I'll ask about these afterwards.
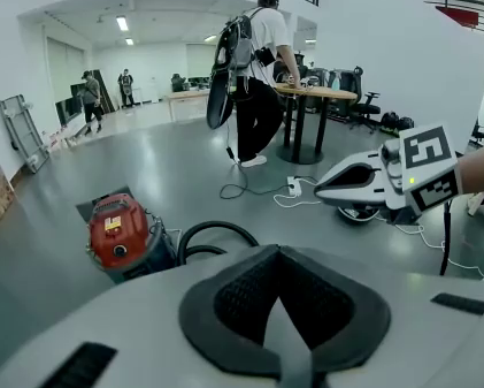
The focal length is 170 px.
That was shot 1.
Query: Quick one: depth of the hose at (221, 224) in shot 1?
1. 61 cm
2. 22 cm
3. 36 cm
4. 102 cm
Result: 4.
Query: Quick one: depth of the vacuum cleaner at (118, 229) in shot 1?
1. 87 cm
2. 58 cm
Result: 2.
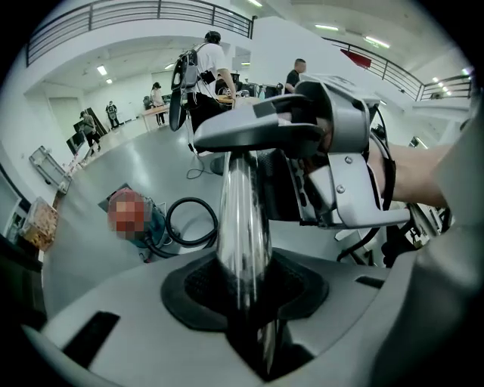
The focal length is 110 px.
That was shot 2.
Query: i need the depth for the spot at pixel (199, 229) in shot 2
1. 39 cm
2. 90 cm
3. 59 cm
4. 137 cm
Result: 2.
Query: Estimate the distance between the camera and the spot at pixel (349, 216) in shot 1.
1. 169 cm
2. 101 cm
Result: 2.
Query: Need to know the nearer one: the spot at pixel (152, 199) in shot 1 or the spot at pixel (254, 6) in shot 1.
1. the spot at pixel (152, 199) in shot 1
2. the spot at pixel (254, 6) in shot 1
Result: 1.
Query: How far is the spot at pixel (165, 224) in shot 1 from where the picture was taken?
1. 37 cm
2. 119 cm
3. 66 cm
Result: 2.
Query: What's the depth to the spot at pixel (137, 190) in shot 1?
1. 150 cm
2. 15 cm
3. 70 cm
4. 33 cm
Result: 1.
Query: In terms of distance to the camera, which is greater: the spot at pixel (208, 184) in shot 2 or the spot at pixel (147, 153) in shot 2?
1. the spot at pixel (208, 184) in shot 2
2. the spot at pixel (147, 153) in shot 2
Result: 2.
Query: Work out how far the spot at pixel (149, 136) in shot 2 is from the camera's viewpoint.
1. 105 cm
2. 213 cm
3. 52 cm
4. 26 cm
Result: 2.
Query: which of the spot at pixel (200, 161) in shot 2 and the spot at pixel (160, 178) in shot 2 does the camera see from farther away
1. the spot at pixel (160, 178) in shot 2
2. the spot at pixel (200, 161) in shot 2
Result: 2.
